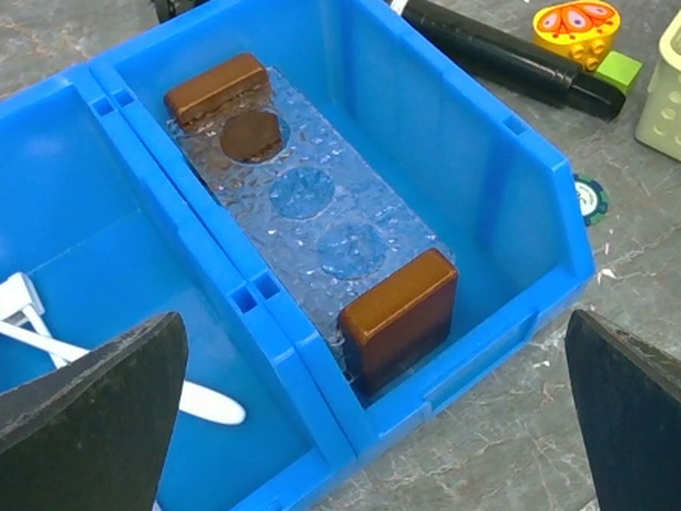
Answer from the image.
What's the 3D distance the point at (296, 135) to the point at (412, 182)? -> 9.1 cm
is the camera less than 60 cm away from the point at (534, 176) -> Yes
Work out which of the point at (303, 418) and the point at (432, 415) is closer to the camera. -> The point at (303, 418)
closer to camera: the point at (412, 182) or the point at (591, 482)? -> The point at (591, 482)
How much distance separates the camera from the point at (495, 165)? -> 33.3 cm
Is the point at (296, 135) less than 70 cm away from where the picture was taken? -> Yes
